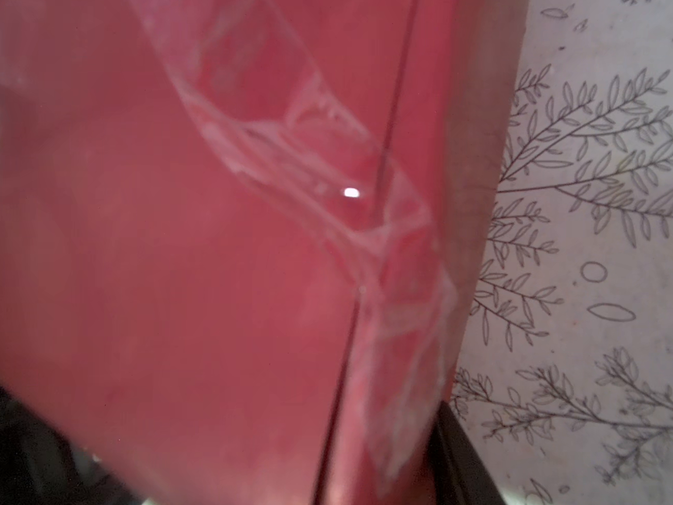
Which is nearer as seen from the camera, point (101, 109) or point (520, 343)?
point (101, 109)

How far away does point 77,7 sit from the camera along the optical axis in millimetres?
68

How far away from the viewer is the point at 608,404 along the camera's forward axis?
0.093 meters

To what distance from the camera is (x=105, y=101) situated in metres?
0.064

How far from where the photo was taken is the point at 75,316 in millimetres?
69

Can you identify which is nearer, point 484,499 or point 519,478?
point 484,499

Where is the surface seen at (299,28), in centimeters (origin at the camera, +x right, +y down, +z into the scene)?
(-0.5, -3.1, 5.0)

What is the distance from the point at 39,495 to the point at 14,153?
0.080 metres

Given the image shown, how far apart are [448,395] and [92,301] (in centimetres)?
9.8

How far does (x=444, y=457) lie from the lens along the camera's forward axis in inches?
2.91

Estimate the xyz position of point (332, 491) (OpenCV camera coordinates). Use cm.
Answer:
(0.0, 3.2, 5.4)

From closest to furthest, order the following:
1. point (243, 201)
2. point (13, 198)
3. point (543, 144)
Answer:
point (243, 201), point (13, 198), point (543, 144)

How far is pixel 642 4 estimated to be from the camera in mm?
85

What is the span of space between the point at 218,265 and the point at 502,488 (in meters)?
0.109

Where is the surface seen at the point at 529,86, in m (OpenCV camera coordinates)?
(0.062, -0.050, 0.100)

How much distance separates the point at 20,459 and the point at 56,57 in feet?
0.290

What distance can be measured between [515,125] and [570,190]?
0.083 feet

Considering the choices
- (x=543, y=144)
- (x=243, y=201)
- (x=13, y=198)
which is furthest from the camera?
(x=543, y=144)

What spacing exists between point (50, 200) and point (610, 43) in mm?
143

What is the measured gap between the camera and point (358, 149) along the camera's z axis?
1.92 inches

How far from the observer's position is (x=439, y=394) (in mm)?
79

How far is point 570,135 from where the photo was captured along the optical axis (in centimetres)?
9.5
